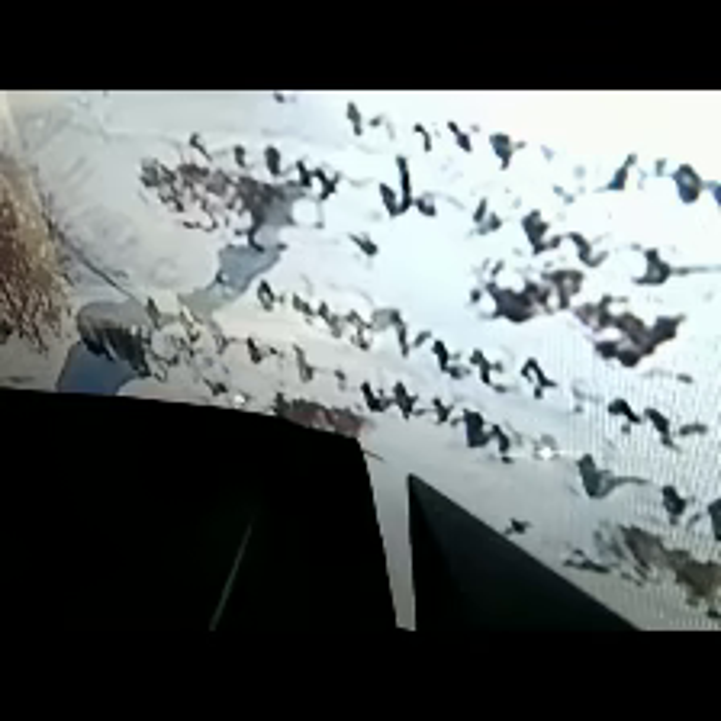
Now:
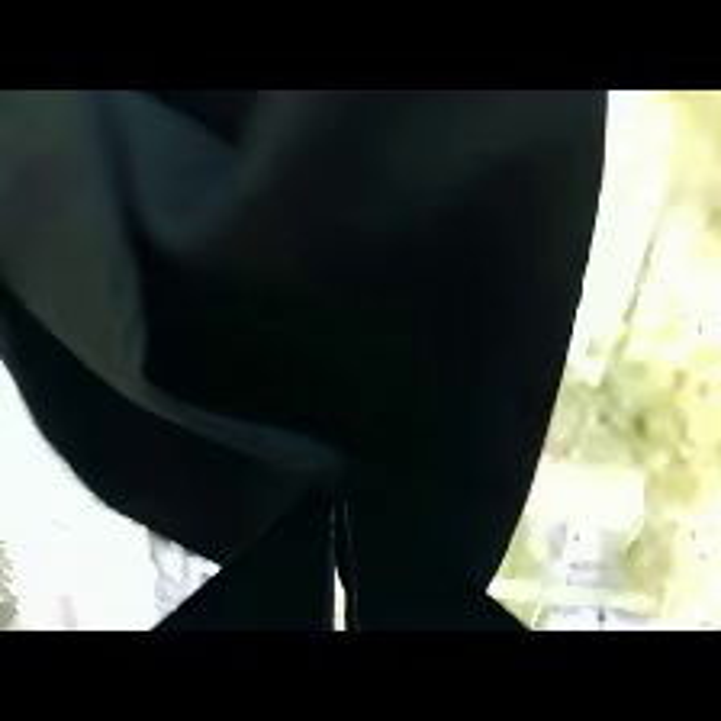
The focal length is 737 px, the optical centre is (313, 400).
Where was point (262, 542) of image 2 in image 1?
on the gripper
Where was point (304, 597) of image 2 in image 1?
on the gripper
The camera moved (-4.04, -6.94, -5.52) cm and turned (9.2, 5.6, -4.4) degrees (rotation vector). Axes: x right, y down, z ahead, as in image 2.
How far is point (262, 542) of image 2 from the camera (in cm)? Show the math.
Same point in image 1: it moves with the camera, so can't triangulate
Estimated depth ≈ 15.5 cm
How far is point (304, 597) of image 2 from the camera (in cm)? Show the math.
Same point in image 1: it moves with the camera, so can't triangulate
Estimated depth ≈ 13.3 cm
